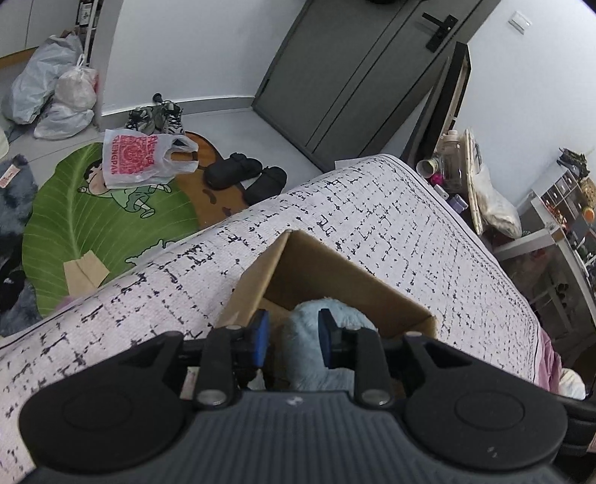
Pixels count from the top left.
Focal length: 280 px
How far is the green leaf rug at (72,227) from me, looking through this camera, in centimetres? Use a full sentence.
The camera is separated from the green leaf rug at (72,227) by 61.2 cm.
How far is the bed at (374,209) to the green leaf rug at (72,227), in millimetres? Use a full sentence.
A straight line from the bed at (374,209) to the green leaf rug at (72,227) would be 790 mm long.
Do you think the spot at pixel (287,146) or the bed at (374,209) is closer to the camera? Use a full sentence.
Measured from the camera, the closer of the spot at pixel (287,146) and the bed at (374,209) is the bed at (374,209).
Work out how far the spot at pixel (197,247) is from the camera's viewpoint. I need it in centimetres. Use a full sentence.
Looking through the camera, the spot at pixel (197,247) is about 26.3 cm away.
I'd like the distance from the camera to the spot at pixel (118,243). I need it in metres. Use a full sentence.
Along the camera's viewing axis, the spot at pixel (118,243) is 0.672 m out.
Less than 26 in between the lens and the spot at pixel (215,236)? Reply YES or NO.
YES.
